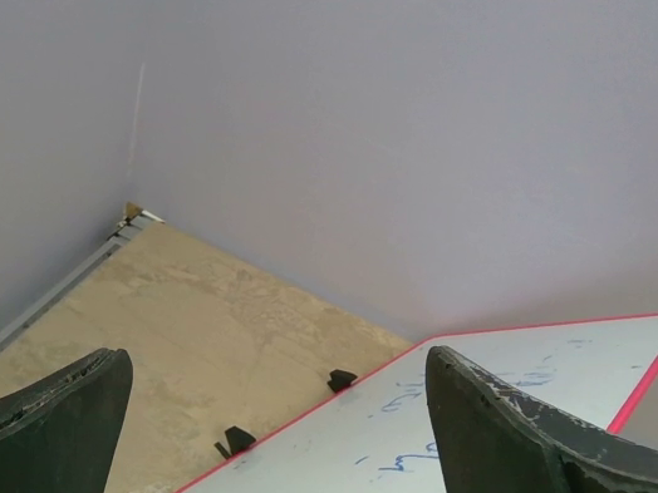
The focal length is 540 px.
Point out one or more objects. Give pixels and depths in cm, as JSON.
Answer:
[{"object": "red-edged board", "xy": [387, 437], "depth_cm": 43.0}]

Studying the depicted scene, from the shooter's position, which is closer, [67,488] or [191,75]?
[67,488]

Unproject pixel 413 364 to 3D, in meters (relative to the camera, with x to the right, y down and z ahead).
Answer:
(0.096, 0.135, 0.615)

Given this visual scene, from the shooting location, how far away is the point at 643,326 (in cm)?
50.7

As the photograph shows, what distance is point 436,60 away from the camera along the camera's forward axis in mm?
544

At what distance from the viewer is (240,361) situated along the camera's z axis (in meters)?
0.605

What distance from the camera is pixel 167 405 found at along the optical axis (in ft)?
1.740

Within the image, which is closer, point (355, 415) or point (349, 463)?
point (349, 463)

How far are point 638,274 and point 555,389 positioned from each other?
0.804 feet

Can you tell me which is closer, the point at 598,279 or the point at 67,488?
the point at 67,488

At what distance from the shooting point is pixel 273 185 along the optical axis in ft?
2.206

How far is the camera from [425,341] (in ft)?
2.355

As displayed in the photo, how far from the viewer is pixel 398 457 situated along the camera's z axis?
1.263ft

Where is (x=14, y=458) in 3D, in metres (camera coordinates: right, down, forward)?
(-0.052, 0.035, 0.085)

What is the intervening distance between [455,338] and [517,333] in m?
0.089

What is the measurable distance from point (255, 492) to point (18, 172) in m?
0.374

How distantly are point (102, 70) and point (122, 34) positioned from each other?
1.76 inches

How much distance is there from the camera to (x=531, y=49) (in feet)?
1.692
